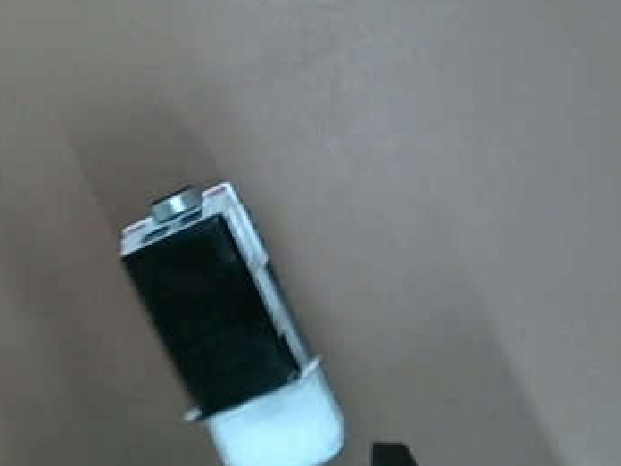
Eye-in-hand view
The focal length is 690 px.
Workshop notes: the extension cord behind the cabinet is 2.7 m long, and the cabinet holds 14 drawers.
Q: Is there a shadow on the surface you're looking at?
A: Yes, there is.
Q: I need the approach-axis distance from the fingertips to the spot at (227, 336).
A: 8.9cm
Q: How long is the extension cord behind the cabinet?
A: 2.7 m
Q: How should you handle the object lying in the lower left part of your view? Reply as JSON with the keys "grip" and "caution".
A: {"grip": "close gently across its narrow sides", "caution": "avoid squeezing hard or pulling on the parts that stick out"}
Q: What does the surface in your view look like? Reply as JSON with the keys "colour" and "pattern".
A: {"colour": "greyish brown", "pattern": "plain"}
